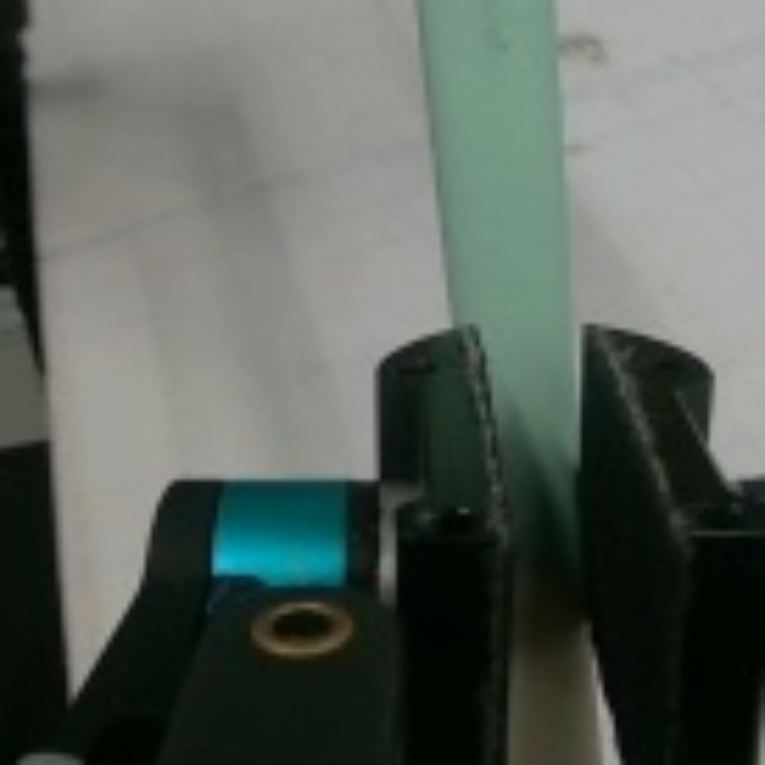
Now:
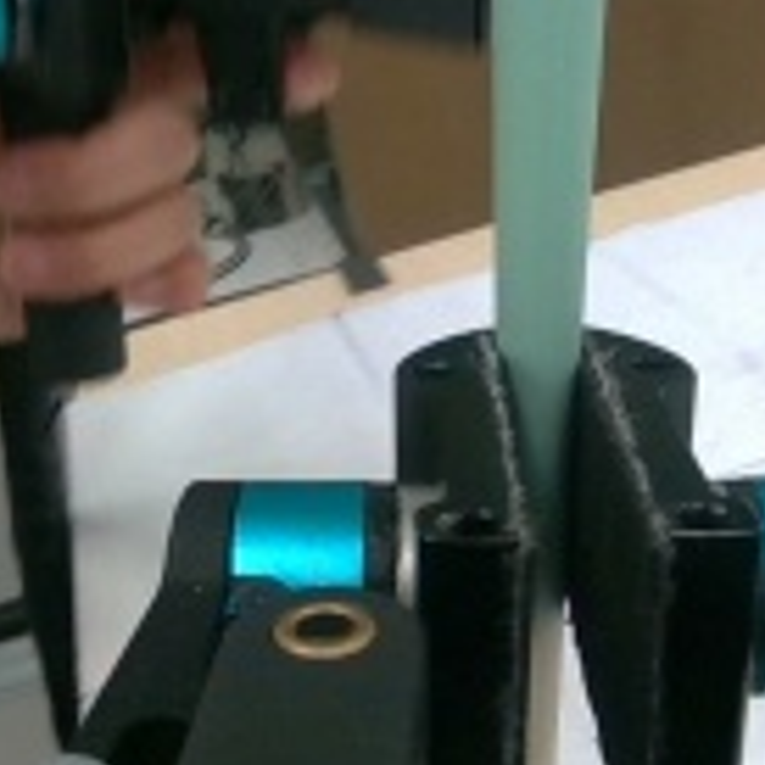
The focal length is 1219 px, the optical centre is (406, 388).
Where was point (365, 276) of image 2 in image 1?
out of view
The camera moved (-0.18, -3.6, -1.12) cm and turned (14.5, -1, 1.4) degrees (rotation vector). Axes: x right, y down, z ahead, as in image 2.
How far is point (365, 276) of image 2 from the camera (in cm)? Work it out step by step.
Same point in image 1: out of view, so can't triangulate
Estimated depth ~ 62.0 cm
